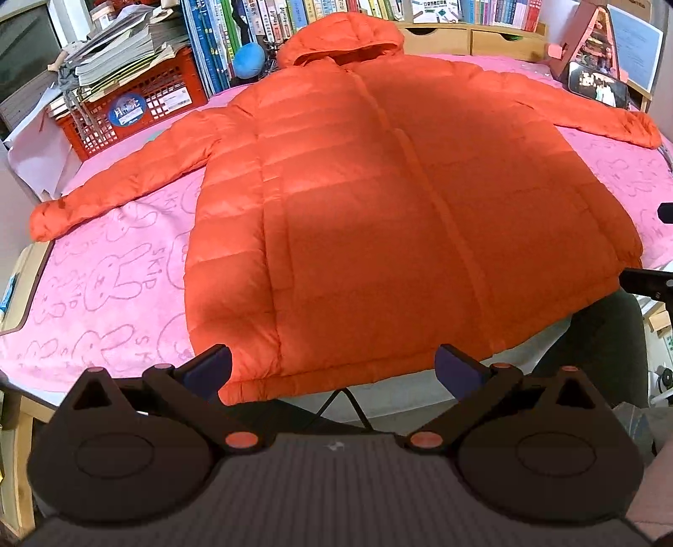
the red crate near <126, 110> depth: 507 mm
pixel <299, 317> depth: 216 mm
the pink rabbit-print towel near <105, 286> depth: 281 mm
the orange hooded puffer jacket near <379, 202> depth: 264 mm
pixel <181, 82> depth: 503 mm
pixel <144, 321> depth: 249 mm
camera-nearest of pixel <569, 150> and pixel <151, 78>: pixel <569, 150>
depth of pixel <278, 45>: 533 mm
